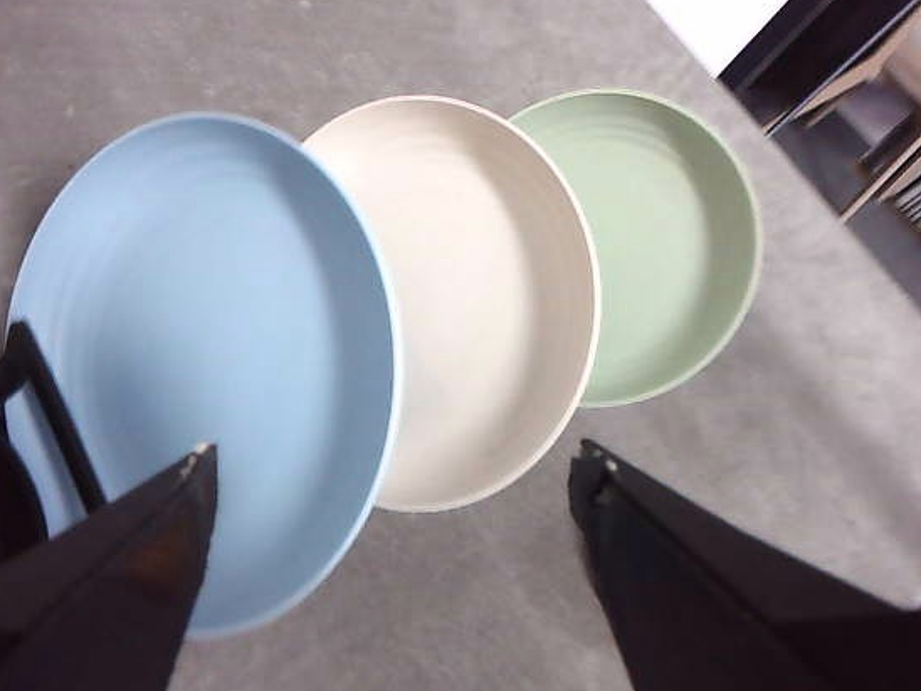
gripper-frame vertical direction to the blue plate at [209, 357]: down
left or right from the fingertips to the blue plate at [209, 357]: left
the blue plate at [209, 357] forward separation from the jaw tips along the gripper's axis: 19.0 centimetres
